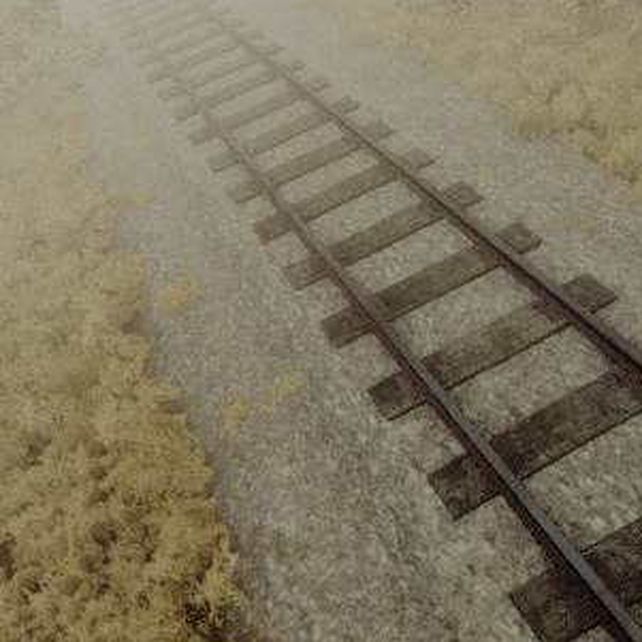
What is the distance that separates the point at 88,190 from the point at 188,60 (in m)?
4.18

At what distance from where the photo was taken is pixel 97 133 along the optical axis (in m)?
12.1

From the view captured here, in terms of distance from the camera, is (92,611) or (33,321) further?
(33,321)

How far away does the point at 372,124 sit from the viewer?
9.72 meters

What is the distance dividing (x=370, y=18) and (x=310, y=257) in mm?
7634

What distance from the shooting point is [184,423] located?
7247mm

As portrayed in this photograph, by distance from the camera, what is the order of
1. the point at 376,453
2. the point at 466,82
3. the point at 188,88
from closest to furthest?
1. the point at 376,453
2. the point at 466,82
3. the point at 188,88

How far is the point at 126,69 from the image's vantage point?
13.6 m

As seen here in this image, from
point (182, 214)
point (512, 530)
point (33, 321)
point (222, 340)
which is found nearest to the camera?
point (512, 530)

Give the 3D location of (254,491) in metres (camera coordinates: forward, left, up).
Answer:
(6.34, 0.61, -1.47)

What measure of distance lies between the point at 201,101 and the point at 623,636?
30.8ft

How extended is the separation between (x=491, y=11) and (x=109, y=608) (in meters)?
11.3

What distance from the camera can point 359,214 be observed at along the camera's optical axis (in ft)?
27.7

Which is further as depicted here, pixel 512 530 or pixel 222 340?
pixel 222 340

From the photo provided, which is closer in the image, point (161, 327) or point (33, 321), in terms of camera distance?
point (161, 327)

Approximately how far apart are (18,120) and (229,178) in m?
6.92

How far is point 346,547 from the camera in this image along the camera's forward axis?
5.82 m

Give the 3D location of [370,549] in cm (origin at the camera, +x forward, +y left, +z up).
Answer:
(577, -36, -175)

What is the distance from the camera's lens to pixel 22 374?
8.35 m

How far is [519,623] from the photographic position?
5065mm

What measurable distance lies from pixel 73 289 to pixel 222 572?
15.7 ft

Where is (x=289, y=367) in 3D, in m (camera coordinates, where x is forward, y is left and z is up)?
(7.16, 0.35, -0.44)

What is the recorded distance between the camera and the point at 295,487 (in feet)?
20.6
